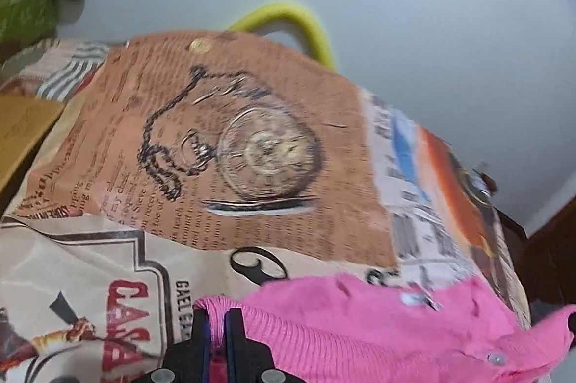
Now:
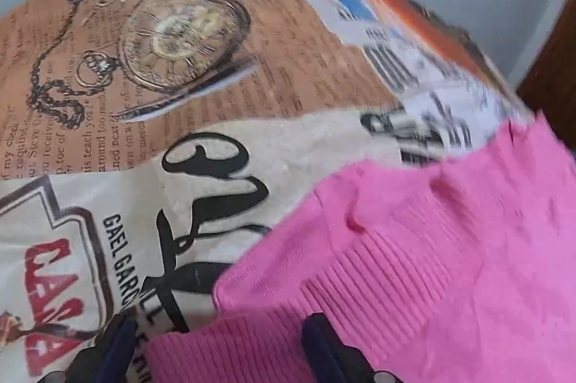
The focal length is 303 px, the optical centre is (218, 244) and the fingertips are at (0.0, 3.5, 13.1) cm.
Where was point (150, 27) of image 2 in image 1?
[248, 134]
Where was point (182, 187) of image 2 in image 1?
[241, 285]
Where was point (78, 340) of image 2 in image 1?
[143, 357]
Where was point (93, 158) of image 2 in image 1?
[179, 232]
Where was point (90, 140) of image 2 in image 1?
[180, 215]
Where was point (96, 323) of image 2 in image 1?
[159, 351]
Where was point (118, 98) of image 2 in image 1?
[207, 187]
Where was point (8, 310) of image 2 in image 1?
[86, 317]
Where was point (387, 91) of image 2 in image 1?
[393, 256]
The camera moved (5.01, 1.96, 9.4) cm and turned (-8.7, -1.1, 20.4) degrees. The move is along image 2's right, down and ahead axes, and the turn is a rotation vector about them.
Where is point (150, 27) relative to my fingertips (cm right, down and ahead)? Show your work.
Match in image 1: (248, 134)
Lens distortion: too large to triangulate
Depth by eye: about 22.8 cm
Right of the camera: about -6.4 cm
Down from the camera: about -20.7 cm
From the fingertips = (right, down, depth) - fingertips = (-6.4, -20.7, 22.8) - (0.0, 3.5, 13.1) = (-6.4, -24.2, 9.7) cm
Between the fingers? no
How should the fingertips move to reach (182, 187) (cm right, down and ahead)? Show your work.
Match in image 1: (241, 285)
Lens distortion: small
With the camera's turn undone = (241, 285) rotated by (8.7, 1.1, -20.4) degrees = (251, 228)
Shift in x = 251 - 182 = 69 px
Pixels from centre = 251 - 218 = 33 px
Depth = (focal length * move right - pixels from centre * move ahead) / shift = (303 * 5.01 - 33 * 9.4) / 69 = (1518.03 - 310.2) / 69 = 1207.83 / 69 = 17.5 cm
Right of the camera = (x - centre x) * depth / focal length = (182 - 218) * 17.5 / 303 = -2.1 cm
Down from the camera = (y - centre y) * depth / focal length = (187 - 244) * 17.5 / 303 = -3.3 cm
From the fingertips = (right, down, depth) - fingertips = (-2.1, -3.3, 17.5) - (0.0, 3.5, 13.1) = (-2.1, -6.8, 4.4) cm
Between the fingers? no
